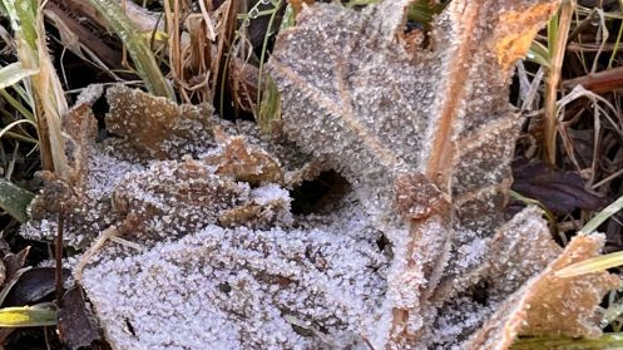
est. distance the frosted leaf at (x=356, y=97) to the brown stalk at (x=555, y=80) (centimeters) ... 5
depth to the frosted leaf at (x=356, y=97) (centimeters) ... 33
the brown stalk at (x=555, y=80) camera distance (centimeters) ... 34
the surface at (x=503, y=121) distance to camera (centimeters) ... 33
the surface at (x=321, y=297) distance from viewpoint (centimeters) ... 32
